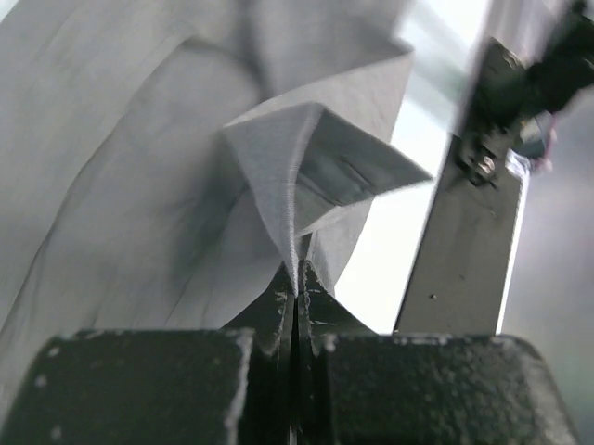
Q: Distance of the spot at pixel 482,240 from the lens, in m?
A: 0.391 m
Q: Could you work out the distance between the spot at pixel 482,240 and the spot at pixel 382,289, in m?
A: 0.144 m
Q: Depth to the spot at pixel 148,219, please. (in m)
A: 0.228 m
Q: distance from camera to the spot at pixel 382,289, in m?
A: 0.328 m
